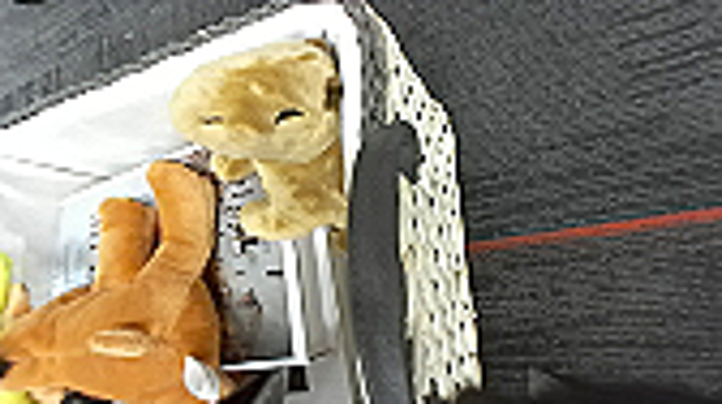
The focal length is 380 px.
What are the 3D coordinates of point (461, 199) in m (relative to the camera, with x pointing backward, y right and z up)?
(-0.305, 0.091, 0.004)

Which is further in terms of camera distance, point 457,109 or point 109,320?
point 457,109

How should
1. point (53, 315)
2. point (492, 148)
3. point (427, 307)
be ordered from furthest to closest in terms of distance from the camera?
point (492, 148)
point (53, 315)
point (427, 307)

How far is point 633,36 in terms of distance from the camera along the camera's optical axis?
0.875 feet

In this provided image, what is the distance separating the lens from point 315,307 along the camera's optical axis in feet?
0.864

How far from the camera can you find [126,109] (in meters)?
0.255

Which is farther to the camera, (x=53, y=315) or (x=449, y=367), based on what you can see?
(x=53, y=315)

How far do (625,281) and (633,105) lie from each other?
0.404 ft

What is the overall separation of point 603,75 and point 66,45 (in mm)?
727

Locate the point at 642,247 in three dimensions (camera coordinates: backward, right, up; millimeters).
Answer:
(-251, 197, -28)

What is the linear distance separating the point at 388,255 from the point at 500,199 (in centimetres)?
21.3

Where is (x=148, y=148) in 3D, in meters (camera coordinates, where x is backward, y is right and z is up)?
(-0.320, -0.173, 0.049)

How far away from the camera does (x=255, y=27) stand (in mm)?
195

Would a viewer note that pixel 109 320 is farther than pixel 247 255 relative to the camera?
No

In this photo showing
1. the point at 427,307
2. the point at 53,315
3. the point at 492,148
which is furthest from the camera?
the point at 492,148

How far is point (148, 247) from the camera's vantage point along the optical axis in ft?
0.914

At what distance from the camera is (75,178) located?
1.245 ft

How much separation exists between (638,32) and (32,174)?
523mm

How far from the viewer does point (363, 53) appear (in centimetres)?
16.7

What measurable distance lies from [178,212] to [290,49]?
14.5cm

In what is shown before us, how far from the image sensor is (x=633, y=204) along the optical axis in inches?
10.05

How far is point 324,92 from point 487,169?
177 millimetres

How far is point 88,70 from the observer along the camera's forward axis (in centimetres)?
55.5
